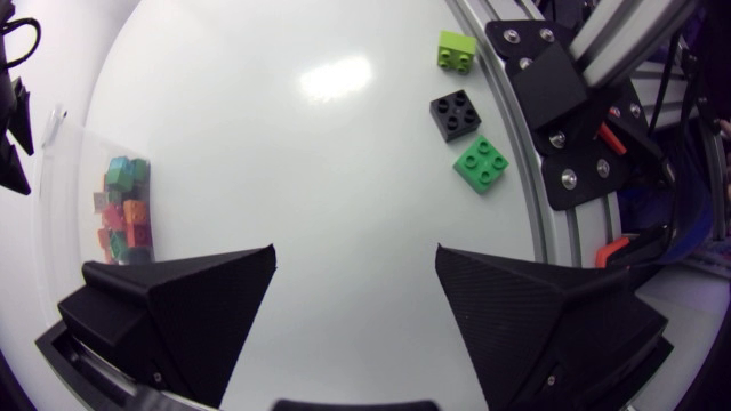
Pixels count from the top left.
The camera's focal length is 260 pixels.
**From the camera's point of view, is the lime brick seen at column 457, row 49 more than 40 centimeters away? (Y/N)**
N.

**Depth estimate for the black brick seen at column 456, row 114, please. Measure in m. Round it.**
0.19 meters.

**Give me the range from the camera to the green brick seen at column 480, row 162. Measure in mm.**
178 millimeters.

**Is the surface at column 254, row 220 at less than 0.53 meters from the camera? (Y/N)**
Y.

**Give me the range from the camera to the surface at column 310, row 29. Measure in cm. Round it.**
25 centimeters.

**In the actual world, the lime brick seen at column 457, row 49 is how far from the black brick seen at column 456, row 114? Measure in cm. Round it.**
6 centimeters.

